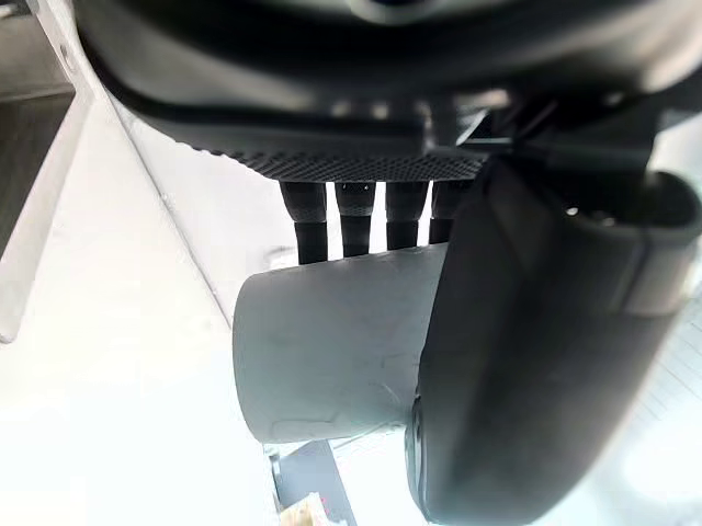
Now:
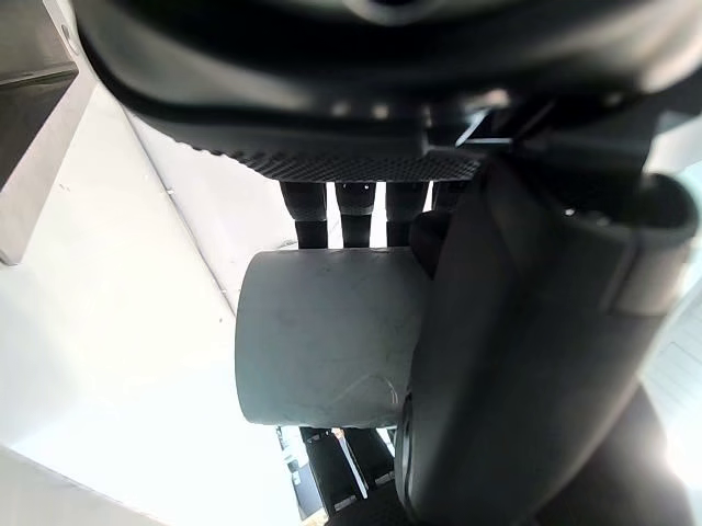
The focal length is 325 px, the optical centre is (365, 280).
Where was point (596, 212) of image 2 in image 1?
on the gripper
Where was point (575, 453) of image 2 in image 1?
moved
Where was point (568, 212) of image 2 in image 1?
on the gripper
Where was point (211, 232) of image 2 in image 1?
[204, 238]
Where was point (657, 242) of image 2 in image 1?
on the gripper
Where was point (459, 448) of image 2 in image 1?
on the gripper
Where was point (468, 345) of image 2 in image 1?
on the gripper
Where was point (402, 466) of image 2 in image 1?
on the gripper
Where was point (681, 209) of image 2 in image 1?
on the gripper
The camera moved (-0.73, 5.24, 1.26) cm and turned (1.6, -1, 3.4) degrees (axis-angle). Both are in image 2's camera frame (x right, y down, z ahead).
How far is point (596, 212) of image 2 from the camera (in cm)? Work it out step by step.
In image 1: it moves with the camera, so can't triangulate
Estimated depth ≈ 4.3 cm
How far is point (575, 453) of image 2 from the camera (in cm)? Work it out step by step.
In image 1: it moved, so can't triangulate
Estimated depth ≈ 4.9 cm
